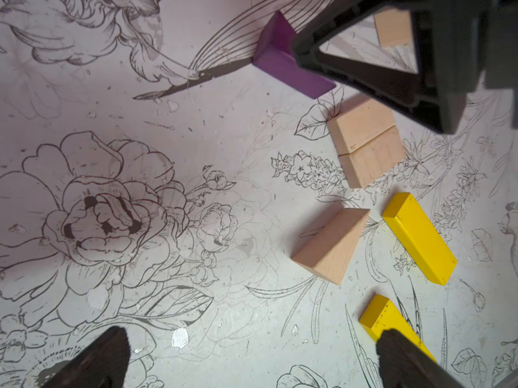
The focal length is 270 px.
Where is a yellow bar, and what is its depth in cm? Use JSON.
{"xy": [405, 218], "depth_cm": 24.1}
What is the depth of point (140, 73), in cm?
17.3
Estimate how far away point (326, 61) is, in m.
0.13
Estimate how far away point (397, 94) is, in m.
0.12
